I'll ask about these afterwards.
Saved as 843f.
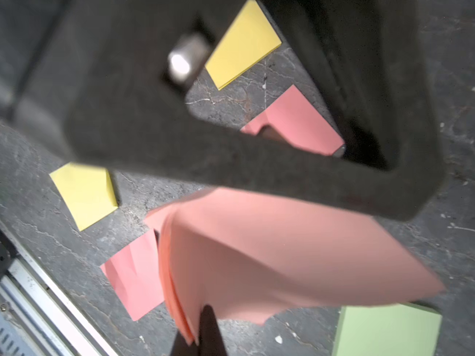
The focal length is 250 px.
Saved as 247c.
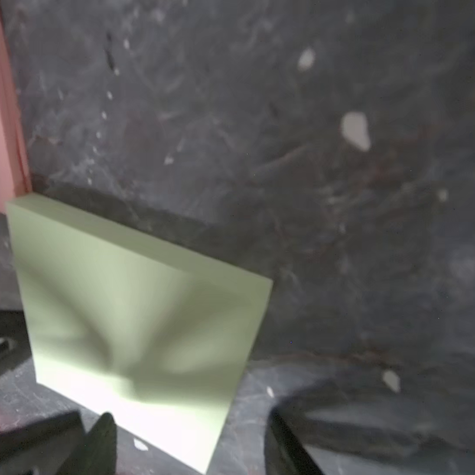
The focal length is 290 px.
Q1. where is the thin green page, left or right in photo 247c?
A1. left

